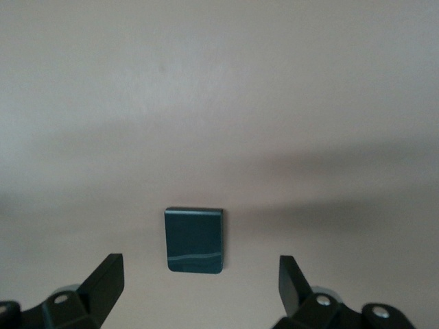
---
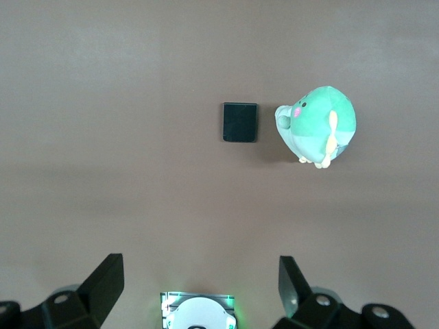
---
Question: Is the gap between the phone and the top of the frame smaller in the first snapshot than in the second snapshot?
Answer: no

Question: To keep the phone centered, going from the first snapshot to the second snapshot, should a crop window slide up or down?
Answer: up

